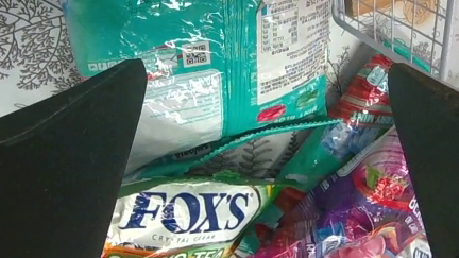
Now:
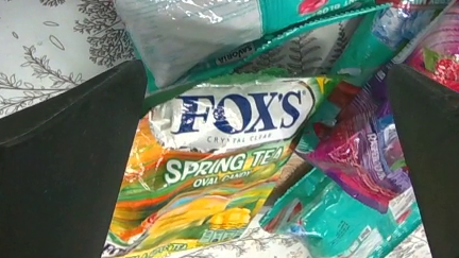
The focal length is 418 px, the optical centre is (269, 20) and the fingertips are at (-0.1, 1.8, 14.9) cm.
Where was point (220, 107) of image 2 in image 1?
[170, 205]
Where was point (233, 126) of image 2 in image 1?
[179, 226]
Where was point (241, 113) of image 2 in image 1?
[190, 212]
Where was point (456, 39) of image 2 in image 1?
[396, 161]
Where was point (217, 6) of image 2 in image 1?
[184, 110]
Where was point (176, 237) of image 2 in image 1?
out of view
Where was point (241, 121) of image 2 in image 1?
[188, 221]
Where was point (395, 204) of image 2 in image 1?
out of view
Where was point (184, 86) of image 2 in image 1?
[140, 183]
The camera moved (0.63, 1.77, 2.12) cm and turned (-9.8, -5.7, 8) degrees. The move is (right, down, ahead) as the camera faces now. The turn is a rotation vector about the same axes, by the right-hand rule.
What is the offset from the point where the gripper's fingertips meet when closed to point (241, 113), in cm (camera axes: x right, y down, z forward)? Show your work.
Match in image 1: (190, 212)
Lens distortion: small, but the parallax is too slight for a reliable depth
Depth ≈ 20.2 cm
Right of the camera = (x − centre x) × depth ÷ focal length = (241 − 269) × 20.2 ÷ 418 = -1.4 cm
Down from the camera = (y − centre y) × depth ÷ focal length = (113 − 20) × 20.2 ÷ 418 = 4.5 cm
From the fingertips = (right, down, depth) − fingertips = (-1.4, 4.5, 20.2) − (-0.1, 1.8, 14.9) = (-1.3, 2.7, 5.3) cm
Between the fingers? no
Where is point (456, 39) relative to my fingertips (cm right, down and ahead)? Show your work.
Match in image 1: (396, 161)
Lens distortion: small
With the camera's turn undone = (396, 161) rotated by (9.8, 5.7, -8) degrees = (451, 67)
Disparity in y = 67 − 39 = 28 px
Pixels from centre = 67 − 20 = 47 px
Depth = (focal length × move down − pixels from centre × move ahead) ÷ disparity = (418 × 1.77 − 47 × 2.12) ÷ 28 = (739.86 − 99.64) ÷ 28 = 640.22 ÷ 28 = 22.9 cm
Right of the camera = (x − centre x) × depth ÷ focal length = (456 − 269) × 22.9 ÷ 418 = 10.2 cm
Down from the camera = (y − centre y) × depth ÷ focal length = (39 − 20) × 22.9 ÷ 418 = 1.0 cm
From the fingertips = (right, down, depth) − fingertips = (10.2, 1.0, 22.9) − (-0.1, 1.8, 14.9) = (10.3, -0.8, 8.0) cm
Between the fingers? no
